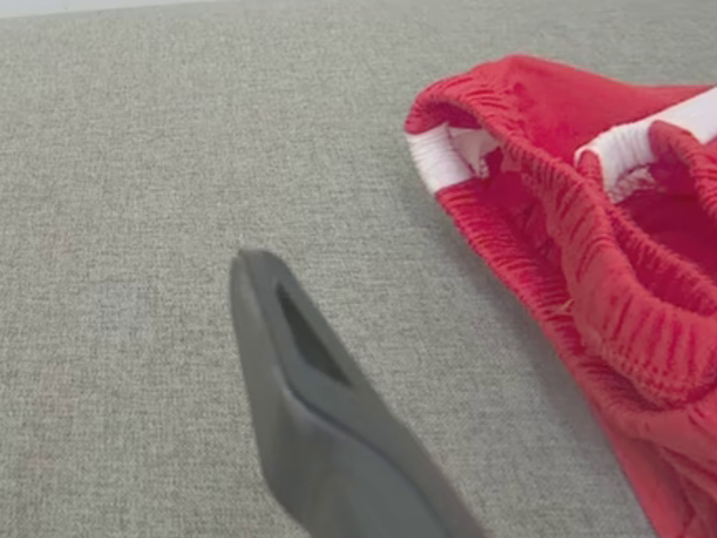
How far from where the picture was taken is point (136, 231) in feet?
0.79

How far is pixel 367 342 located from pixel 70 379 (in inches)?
3.01

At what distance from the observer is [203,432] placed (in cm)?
19.8

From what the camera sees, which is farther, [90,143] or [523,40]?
[523,40]

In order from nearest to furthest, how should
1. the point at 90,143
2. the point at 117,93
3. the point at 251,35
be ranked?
the point at 90,143 → the point at 117,93 → the point at 251,35

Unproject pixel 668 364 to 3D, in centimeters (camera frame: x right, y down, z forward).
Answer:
(5.5, 1.7, 17.8)

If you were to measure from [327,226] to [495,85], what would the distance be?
6.0 centimetres

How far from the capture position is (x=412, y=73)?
0.32 metres

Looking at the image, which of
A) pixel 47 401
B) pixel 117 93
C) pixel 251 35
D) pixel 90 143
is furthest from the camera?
pixel 251 35

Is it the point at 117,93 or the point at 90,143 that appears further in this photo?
the point at 117,93

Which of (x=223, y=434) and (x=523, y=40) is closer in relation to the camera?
(x=223, y=434)

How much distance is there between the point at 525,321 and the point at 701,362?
6.2 centimetres

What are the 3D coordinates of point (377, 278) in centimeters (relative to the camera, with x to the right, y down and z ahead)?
(0.4, 0.2, 24.0)

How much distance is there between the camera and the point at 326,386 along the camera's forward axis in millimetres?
89

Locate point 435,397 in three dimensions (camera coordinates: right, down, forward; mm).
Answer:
(17, 30, 215)

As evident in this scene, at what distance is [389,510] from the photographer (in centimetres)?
7.8

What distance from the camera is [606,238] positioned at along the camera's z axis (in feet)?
0.63

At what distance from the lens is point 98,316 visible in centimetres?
21.6

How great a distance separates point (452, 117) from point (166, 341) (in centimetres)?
9.9

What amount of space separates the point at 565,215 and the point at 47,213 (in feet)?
0.47

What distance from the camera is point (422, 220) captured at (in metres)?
0.26

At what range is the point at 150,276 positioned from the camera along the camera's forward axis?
0.750 feet

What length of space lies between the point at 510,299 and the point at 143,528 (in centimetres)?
11.4
